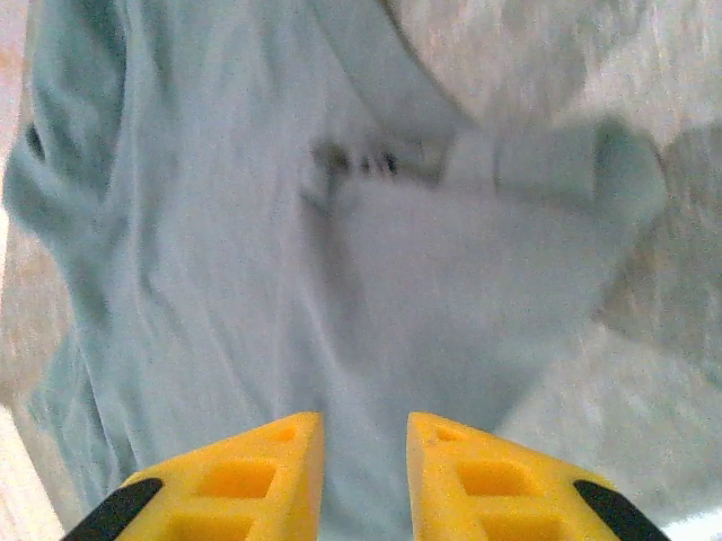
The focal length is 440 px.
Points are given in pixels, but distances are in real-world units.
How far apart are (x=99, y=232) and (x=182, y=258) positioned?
0.252ft

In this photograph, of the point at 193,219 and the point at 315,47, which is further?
the point at 193,219

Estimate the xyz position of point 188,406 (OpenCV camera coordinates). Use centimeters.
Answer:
(-12.6, 10.0, 31.4)

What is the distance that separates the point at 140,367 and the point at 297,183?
0.782ft

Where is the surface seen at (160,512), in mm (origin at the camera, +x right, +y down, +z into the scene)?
(-27, 32, 57)

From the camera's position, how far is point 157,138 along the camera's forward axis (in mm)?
277

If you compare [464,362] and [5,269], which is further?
[5,269]

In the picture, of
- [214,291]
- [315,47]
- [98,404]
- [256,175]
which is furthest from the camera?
[98,404]

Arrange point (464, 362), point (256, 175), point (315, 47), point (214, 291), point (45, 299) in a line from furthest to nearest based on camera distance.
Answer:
point (45, 299)
point (214, 291)
point (256, 175)
point (315, 47)
point (464, 362)

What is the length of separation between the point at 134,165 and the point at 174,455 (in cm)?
22.3

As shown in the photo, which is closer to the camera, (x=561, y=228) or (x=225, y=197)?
(x=561, y=228)

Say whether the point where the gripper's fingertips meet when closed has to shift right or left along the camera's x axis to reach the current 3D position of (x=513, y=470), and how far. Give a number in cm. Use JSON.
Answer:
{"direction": "right", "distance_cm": 2.3}

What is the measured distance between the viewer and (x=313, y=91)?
19.4cm

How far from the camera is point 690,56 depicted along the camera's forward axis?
11.6cm

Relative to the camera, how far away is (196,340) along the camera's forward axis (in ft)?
0.956

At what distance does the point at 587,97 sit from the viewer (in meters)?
0.132

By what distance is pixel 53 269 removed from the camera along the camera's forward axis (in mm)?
432

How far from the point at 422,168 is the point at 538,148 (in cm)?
4.4

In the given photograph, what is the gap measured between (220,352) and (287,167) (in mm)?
132

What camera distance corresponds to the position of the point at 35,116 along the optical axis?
0.266m

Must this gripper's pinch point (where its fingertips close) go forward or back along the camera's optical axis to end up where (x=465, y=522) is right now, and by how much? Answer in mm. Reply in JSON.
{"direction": "back", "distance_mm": 38}

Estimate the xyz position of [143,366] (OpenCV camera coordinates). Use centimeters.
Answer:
(-17.6, 7.9, 34.7)

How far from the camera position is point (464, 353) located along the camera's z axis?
15.6 centimetres

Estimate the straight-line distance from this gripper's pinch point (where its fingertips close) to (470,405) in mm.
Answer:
80

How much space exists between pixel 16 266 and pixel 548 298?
1.920ft

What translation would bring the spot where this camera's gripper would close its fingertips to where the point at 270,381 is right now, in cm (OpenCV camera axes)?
(-5.5, 3.0, 15.8)

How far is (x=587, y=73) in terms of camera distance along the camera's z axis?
13.0 centimetres
